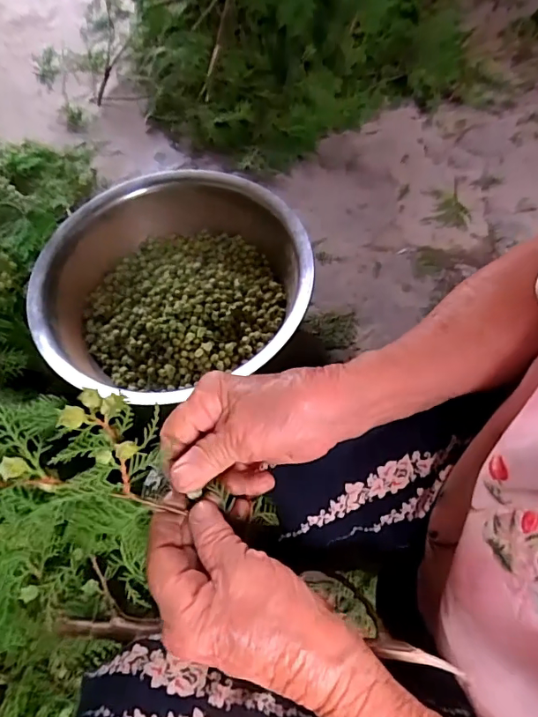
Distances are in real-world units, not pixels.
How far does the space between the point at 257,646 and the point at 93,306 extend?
2.483 ft

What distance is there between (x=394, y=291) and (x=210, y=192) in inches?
15.08

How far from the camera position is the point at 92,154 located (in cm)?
111.2

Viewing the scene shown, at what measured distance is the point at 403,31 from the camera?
1142mm

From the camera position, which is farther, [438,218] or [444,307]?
[438,218]

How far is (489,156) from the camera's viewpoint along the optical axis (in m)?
1.050

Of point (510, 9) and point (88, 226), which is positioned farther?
point (510, 9)

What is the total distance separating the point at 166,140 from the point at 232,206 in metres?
0.373

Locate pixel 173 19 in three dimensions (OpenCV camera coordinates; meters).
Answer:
(-0.216, -0.765, 1.107)

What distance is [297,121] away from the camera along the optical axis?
1.090 m

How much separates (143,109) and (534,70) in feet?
3.217

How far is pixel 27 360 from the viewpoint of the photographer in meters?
0.764

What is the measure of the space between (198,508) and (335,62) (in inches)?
44.70

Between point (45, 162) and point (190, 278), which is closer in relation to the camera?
point (190, 278)

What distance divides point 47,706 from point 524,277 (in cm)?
66.0

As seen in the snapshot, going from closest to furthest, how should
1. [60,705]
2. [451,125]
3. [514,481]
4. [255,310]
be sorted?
[514,481] → [60,705] → [255,310] → [451,125]

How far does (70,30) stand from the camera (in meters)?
1.294

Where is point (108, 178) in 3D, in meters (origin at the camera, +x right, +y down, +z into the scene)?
(-0.359, -0.402, 1.094)

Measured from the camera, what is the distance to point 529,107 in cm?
114.8

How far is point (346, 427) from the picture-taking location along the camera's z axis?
303mm

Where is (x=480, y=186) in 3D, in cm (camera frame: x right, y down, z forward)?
(43.5, -35.5, 101.0)

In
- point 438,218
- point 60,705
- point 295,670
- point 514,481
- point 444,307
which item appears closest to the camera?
point 295,670

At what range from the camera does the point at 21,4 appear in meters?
1.386
